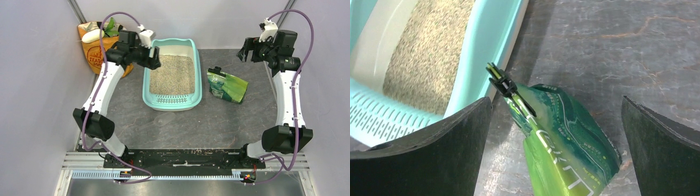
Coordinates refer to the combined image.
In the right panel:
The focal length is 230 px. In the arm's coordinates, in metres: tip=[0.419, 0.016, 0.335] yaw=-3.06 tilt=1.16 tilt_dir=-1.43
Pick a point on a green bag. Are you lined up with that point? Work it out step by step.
Green bag: at (568, 150)
Going straight down, the gripper lands at: (577, 124)
Offset right in the picture: about -0.010 m
Offset up in the picture: about -0.036 m
Picture right, in the arm's axes = (cos(yaw), sin(yaw)) = (cos(-3.06), sin(-3.06)) = (-0.997, -0.082)
Picture up, in the arm's axes = (-sin(yaw), cos(yaw)) = (0.082, -0.997)
Move = offset right * picture right + offset up * picture up = -0.010 * (-0.997, -0.082) + (-0.036) * (0.082, -0.997) = (0.007, 0.037) m
Goal = tip + move = (0.419, 0.016) + (0.007, 0.037) = (0.426, 0.053) m
Length of the move = sqrt(0.007^2 + 0.037^2) = 0.038 m
Lined up (within 0.02 m)? 0.038 >= 0.02, so no
